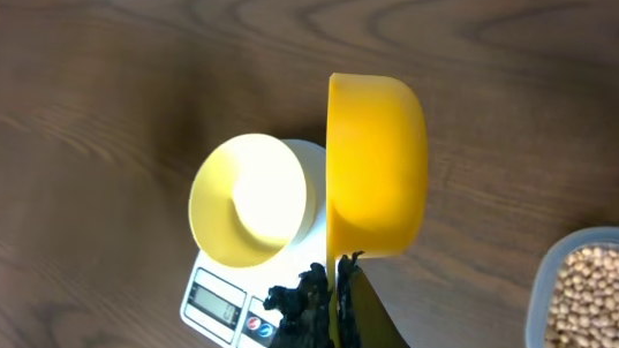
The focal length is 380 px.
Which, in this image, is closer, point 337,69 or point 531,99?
point 531,99

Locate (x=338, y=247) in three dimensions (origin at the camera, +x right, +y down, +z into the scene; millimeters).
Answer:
(8, 20, 103)

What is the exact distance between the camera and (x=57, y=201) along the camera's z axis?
55.2 centimetres

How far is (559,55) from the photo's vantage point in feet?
1.076

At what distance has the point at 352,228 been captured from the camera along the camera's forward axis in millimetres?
102

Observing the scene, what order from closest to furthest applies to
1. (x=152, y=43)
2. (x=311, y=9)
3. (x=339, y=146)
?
(x=339, y=146)
(x=311, y=9)
(x=152, y=43)

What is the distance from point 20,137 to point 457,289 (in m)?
0.696

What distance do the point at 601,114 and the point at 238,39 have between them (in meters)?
0.406

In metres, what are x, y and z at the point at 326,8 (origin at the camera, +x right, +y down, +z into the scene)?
(0.021, -0.199, 0.443)

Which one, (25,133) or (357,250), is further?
(25,133)

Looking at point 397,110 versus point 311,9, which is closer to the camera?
point 397,110

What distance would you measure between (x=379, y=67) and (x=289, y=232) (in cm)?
19.9

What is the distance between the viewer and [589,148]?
0.302 meters

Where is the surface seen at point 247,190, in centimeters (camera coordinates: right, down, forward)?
(-6.1, 1.6, 37.6)

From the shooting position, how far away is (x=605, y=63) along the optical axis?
1.023 feet

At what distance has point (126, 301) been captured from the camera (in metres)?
0.458

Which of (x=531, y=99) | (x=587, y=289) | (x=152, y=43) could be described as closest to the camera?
(x=587, y=289)

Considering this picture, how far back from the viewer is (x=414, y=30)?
39.1cm

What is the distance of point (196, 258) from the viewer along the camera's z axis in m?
0.432

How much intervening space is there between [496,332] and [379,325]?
0.949 ft

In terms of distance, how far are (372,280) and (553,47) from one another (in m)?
0.273

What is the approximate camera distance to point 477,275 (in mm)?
315

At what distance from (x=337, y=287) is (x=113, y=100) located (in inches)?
22.44
